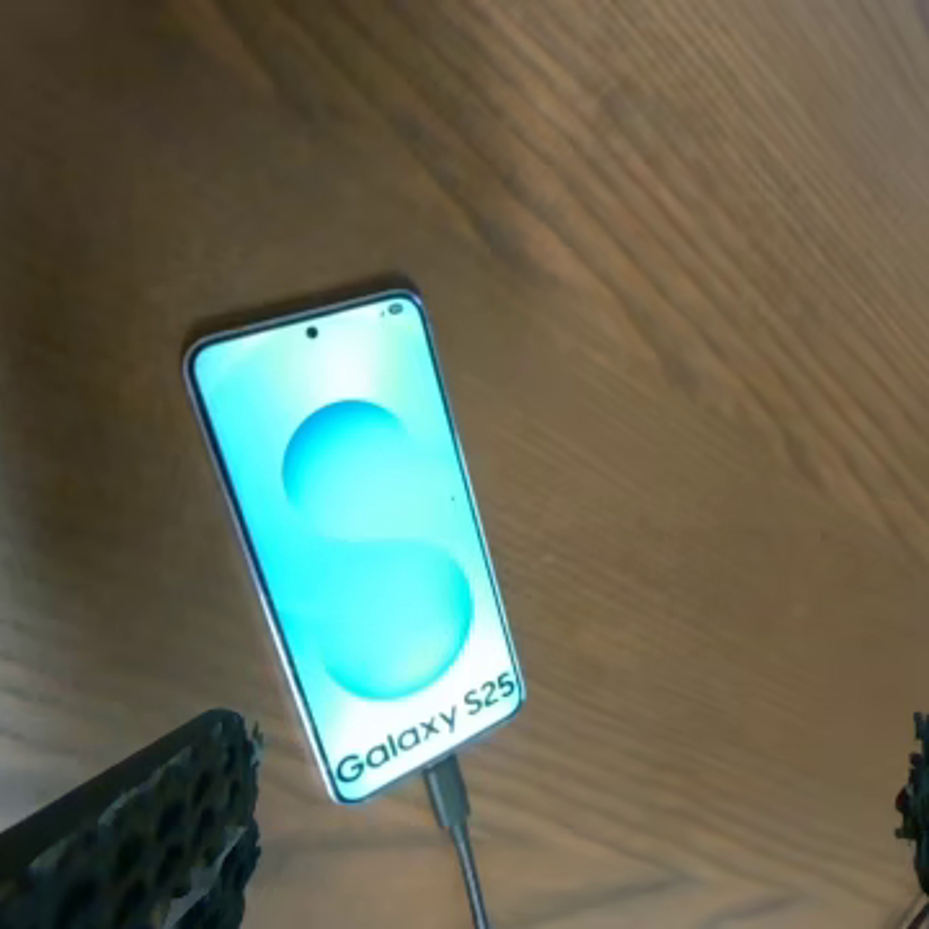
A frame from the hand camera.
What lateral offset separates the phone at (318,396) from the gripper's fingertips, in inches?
left 2.8

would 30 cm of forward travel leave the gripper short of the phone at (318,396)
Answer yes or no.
no

